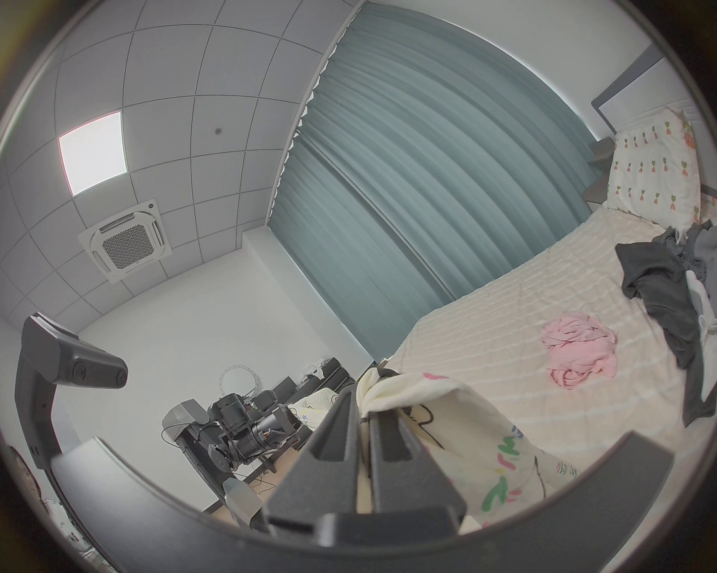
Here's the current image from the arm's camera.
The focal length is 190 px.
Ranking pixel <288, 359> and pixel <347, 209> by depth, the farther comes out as pixel <288, 359>.
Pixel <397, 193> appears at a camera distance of 1.6 metres.
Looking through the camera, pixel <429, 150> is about 1.2 metres away.
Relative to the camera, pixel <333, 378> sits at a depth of 2.4 metres.
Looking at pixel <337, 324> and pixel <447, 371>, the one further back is pixel <337, 324>.
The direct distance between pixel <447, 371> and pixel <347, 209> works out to 1.7 metres.
